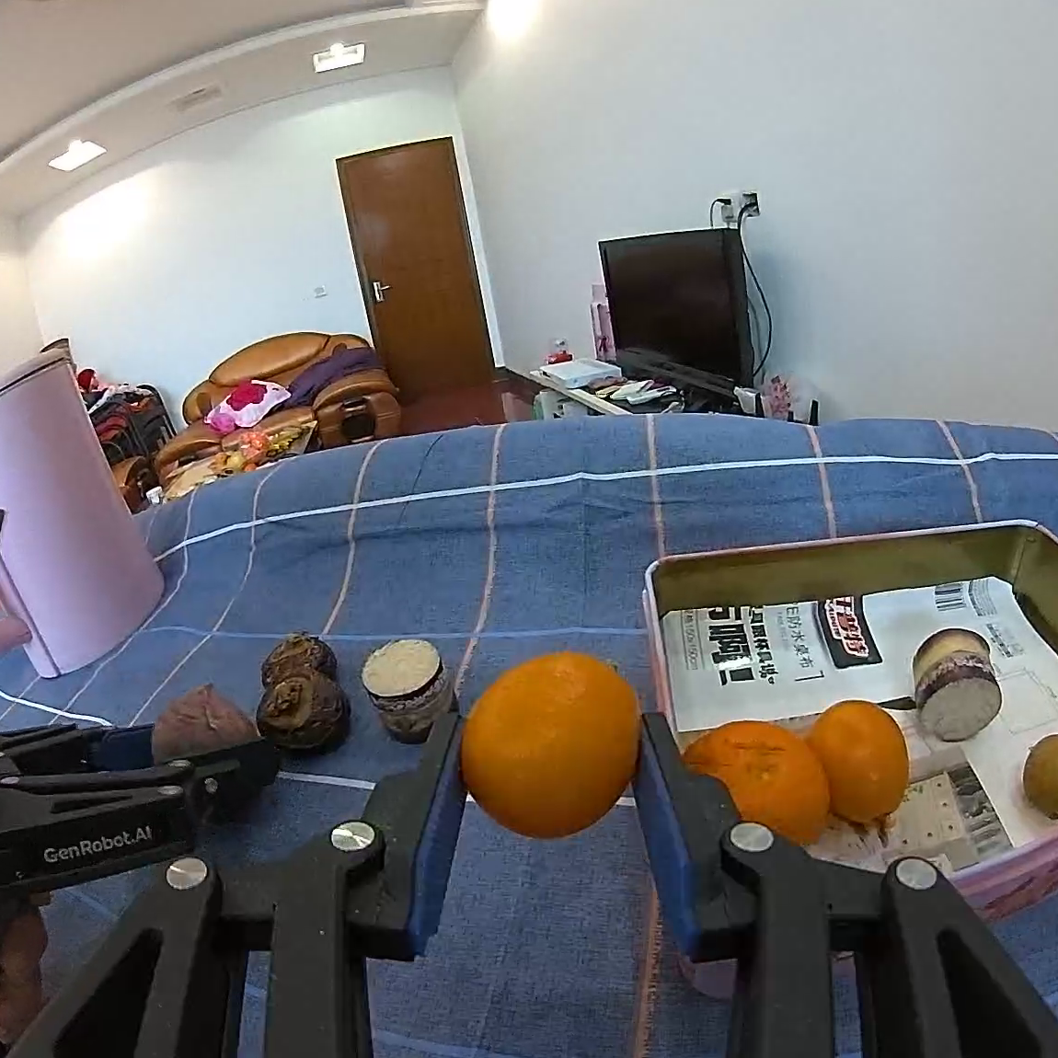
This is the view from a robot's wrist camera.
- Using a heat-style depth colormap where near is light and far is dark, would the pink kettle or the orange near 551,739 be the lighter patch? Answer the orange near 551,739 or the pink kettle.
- the orange
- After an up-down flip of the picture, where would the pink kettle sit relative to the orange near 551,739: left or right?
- left
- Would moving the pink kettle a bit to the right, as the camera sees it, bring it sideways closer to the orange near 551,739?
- yes
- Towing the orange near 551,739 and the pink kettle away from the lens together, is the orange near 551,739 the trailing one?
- yes
